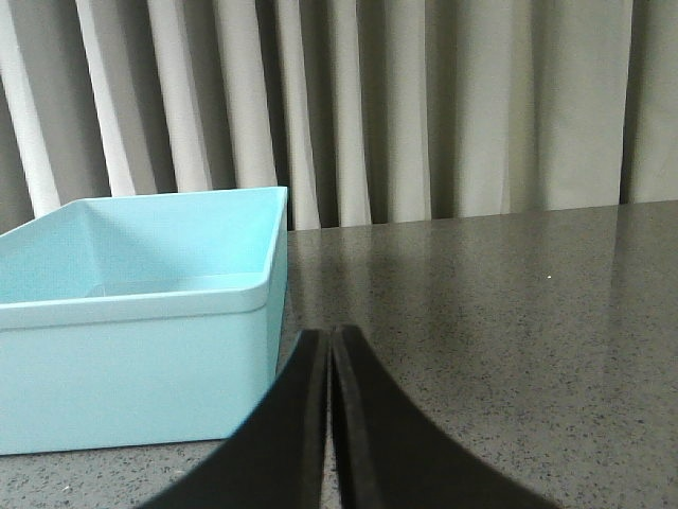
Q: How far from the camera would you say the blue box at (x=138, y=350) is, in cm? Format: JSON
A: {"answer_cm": 29.2}
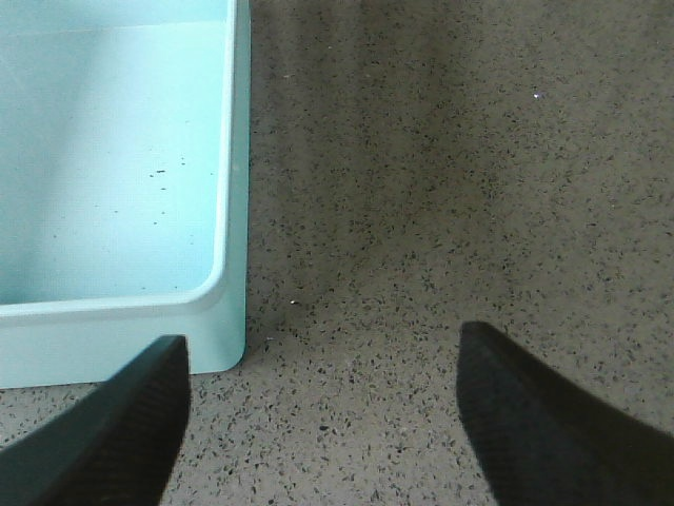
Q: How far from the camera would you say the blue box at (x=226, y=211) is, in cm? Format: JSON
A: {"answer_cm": 20.0}
